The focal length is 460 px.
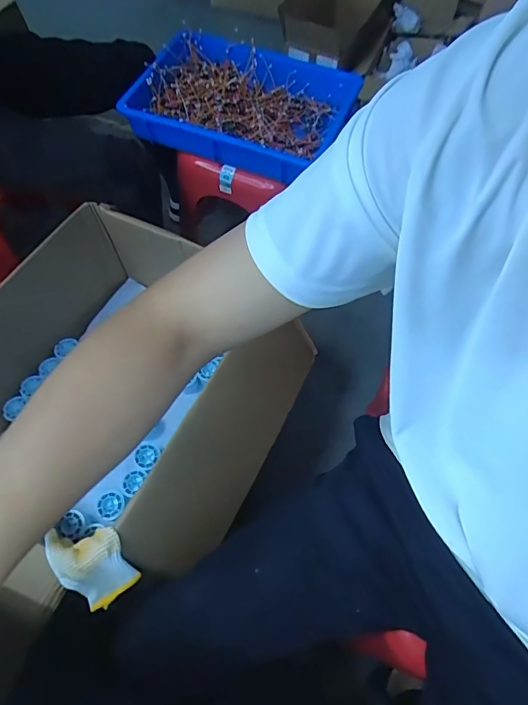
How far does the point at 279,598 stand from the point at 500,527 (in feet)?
0.89

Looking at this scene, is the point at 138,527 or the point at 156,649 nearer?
the point at 156,649

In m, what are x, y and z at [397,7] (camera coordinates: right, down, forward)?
(0.515, -1.334, 1.803)

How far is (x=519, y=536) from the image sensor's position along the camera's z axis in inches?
13.46

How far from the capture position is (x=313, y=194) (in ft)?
0.96

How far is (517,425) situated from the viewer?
1.027 ft

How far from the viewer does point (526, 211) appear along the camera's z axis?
236 millimetres

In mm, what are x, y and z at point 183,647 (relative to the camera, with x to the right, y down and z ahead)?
(-92, 333, 522)

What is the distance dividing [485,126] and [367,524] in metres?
0.42

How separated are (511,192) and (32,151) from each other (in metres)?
1.12

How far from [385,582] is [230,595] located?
0.17 m

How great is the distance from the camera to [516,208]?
0.24 m

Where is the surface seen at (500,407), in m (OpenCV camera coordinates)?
(0.162, 0.038, 0.319)

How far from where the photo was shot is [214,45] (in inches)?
42.26

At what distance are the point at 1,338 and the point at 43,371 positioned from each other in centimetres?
15.3

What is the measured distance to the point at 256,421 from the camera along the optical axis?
82.9 cm

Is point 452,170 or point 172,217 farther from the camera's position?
point 172,217

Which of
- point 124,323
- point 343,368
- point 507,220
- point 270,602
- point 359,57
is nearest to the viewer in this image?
point 507,220

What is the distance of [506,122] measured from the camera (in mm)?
227

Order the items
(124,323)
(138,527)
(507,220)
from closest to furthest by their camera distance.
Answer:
(507,220) → (124,323) → (138,527)

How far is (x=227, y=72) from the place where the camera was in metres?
1.02

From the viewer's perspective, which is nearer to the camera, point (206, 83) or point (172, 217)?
point (206, 83)

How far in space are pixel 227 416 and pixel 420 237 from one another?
1.842 feet
